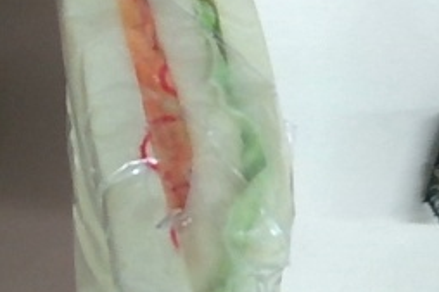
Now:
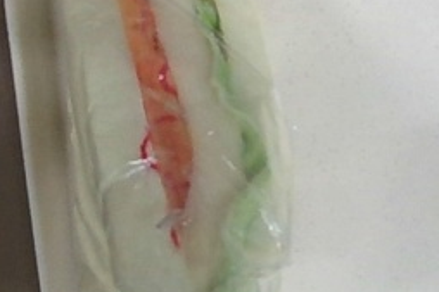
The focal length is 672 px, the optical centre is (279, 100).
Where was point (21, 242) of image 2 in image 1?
hidden
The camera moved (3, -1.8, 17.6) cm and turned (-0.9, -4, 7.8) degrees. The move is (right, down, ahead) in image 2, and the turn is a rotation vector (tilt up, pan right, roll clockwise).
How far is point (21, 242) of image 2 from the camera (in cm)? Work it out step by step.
In image 1: hidden, so can't triangulate
Estimated depth ≈ 24.4 cm
